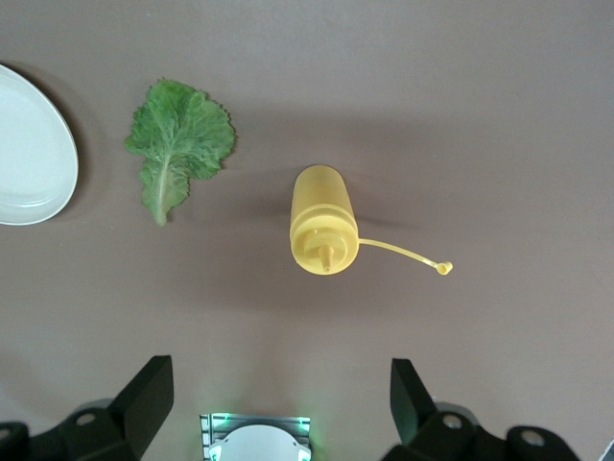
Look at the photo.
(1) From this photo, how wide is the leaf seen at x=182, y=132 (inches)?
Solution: Roughly 5.3 inches
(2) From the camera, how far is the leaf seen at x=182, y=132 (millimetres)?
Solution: Roughly 437 millimetres
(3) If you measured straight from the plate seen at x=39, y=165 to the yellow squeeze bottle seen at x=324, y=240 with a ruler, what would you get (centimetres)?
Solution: Roughly 38.8 centimetres
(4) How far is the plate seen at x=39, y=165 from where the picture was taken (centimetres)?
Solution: Roughly 46.1 centimetres
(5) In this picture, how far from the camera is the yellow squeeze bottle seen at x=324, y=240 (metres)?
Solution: Roughly 0.325 metres
